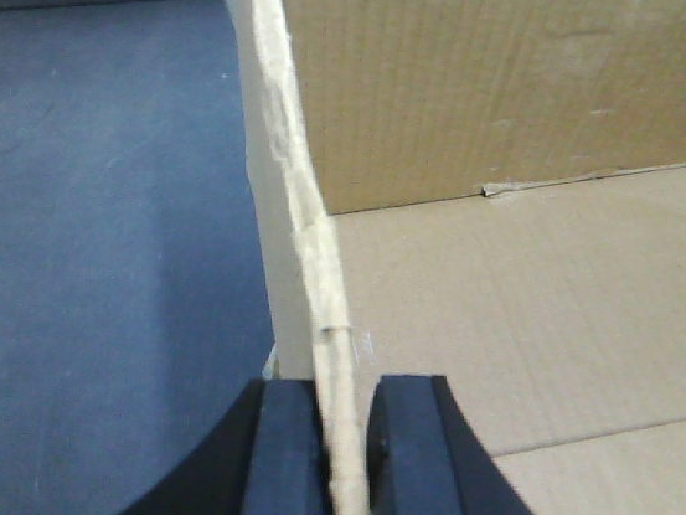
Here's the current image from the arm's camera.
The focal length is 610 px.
<question>What's the distance to the spot at (75, 354) from the camera position? Measure in millimetres. No need to be exact.</question>
<answer>517</answer>
<question>Say which is nearer to the lens: the spot at (252, 463) or the spot at (125, 143).</question>
<answer>spot at (252, 463)</answer>
<question>I'd like the distance from the camera to the spot at (217, 201). Measure in millimetres. No need to be exact.</question>
<answer>613</answer>
<question>I'm wondering how far the spot at (481, 339) is from the spot at (149, 467). Measure in millimetres. No need to be exact.</question>
<answer>288</answer>
<question>how far is the spot at (252, 463) from the spot at (125, 143) in real life
Measure in millimetres. No need to be exact.</question>
<answer>652</answer>
<question>How far into the scene is the spot at (481, 339), counting from the camera? Measure in millimetres. No need to be exact.</question>
<answer>315</answer>
<question>Could you estimate how far the spot at (149, 467) is from the camera? Measure in millimetres. No need to be exact.</question>
<answer>466</answer>
<question>Report the depth value at the spot at (345, 485). Measure in millimetres. No need to be exact.</question>
<answer>85</answer>
